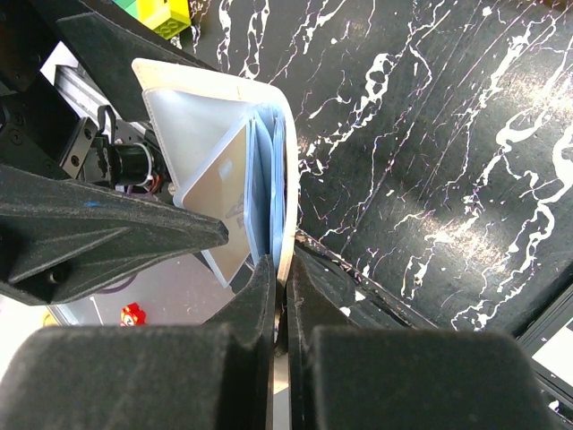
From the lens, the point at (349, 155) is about 36.2 cm away.
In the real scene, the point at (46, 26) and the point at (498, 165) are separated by 31.7 cm, point to point.
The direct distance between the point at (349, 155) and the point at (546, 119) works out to 16.6 cm.
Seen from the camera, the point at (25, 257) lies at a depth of 13.1 cm.
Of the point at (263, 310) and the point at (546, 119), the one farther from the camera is the point at (546, 119).
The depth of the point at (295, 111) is 39.1 cm.
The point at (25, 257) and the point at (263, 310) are 10.3 cm apart.
